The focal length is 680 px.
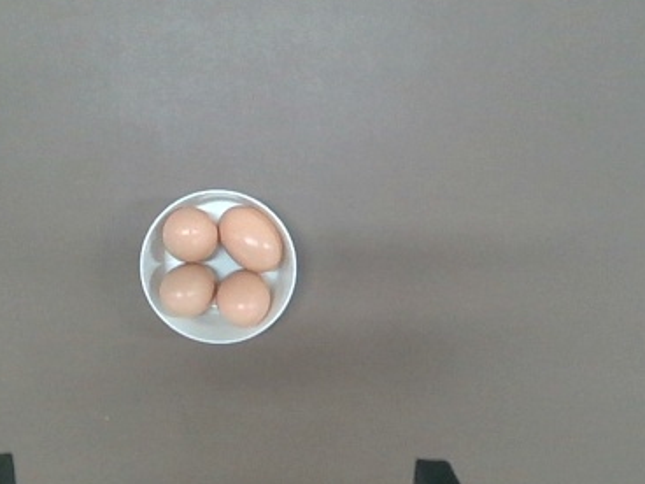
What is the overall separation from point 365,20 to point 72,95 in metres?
0.241

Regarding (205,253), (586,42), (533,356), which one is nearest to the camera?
(205,253)

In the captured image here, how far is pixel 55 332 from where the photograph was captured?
1.829 feet

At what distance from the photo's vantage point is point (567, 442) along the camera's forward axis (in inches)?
23.81

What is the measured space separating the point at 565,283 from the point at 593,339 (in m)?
0.055

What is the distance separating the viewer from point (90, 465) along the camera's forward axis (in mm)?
579

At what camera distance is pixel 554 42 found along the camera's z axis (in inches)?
21.57

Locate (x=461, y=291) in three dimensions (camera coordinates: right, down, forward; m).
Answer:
(0.115, 0.041, 0.576)

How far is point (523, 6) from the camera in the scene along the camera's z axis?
0.541 metres

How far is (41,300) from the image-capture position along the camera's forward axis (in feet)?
1.812

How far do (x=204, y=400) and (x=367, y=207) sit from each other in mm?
214

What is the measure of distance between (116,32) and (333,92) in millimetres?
179

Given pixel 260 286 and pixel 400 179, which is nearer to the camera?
pixel 260 286

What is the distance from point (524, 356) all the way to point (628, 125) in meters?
0.207

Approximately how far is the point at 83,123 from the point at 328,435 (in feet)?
1.094

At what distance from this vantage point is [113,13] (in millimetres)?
519

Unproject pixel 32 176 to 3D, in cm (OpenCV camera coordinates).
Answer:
(-23.7, -5.4, 53.5)

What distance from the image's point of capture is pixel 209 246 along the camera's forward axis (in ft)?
1.662

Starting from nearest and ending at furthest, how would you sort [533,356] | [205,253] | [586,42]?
[205,253], [586,42], [533,356]

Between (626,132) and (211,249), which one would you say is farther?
(626,132)

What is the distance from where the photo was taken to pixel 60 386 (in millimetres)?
566

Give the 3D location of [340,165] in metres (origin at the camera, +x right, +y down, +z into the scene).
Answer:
(0.014, -0.062, 0.552)
